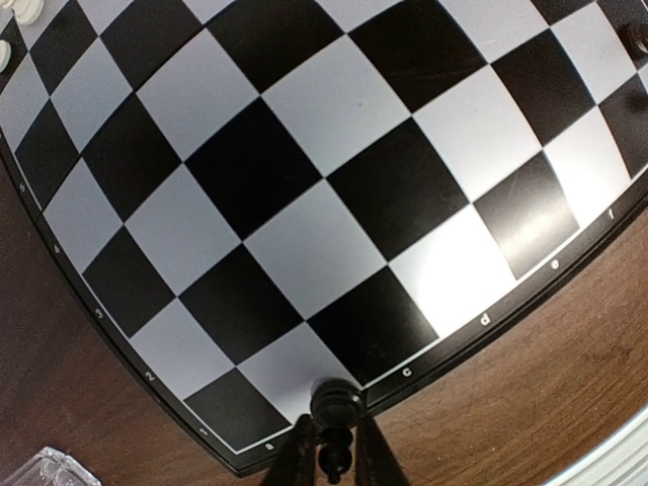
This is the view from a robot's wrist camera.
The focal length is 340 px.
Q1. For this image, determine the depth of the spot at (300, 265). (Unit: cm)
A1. 10.3

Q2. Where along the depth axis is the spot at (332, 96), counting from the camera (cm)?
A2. 9.1

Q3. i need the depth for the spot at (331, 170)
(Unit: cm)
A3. 9.6

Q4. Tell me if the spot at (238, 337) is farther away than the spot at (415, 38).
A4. yes

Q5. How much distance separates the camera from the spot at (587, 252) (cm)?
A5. 9.8

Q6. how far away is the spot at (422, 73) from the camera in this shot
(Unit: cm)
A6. 8.9

